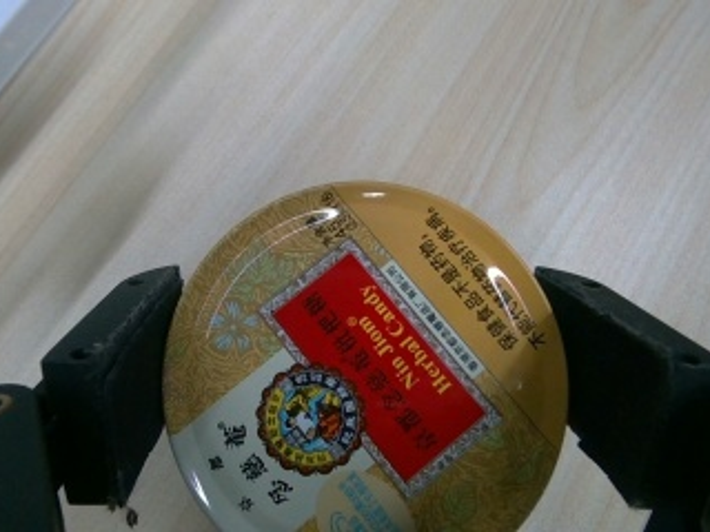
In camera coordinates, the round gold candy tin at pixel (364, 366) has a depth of 3 in.
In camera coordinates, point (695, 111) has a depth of 6 in.
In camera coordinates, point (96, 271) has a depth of 5 in.
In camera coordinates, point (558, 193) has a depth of 6 in.
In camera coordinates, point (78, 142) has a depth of 6 in.
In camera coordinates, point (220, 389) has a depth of 3 in.
